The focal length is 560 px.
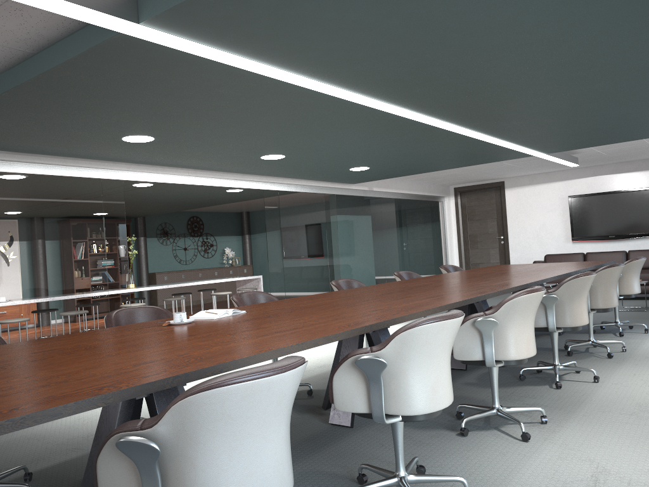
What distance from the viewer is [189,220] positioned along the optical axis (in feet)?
44.5

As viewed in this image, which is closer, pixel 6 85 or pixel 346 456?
pixel 346 456

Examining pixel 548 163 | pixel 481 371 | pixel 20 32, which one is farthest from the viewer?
pixel 548 163

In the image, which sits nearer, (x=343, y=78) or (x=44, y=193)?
(x=343, y=78)

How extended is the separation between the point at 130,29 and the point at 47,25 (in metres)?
0.60

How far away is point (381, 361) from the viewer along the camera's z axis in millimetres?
2032

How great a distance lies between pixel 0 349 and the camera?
2.35m

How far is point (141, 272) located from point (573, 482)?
11095 mm

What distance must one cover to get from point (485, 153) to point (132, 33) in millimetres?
4904

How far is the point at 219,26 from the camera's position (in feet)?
8.06

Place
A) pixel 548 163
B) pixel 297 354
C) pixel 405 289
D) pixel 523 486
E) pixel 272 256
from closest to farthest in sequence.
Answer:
pixel 523 486 → pixel 405 289 → pixel 297 354 → pixel 272 256 → pixel 548 163

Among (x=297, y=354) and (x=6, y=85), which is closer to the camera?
(x=6, y=85)

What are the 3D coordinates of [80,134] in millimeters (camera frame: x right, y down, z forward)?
(-1839, -825, 4241)

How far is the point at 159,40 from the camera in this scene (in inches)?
99.3

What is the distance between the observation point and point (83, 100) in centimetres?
340

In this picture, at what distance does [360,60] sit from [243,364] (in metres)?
1.90

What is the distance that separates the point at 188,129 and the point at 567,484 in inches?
135

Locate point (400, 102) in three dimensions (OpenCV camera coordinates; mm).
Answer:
(536, -990, 3947)

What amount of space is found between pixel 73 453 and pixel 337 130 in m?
3.06

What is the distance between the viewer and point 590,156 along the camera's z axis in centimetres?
855

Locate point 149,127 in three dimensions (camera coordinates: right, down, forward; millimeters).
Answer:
(-1306, -862, 4190)

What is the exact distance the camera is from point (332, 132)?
481 centimetres

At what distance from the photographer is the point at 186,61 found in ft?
9.35
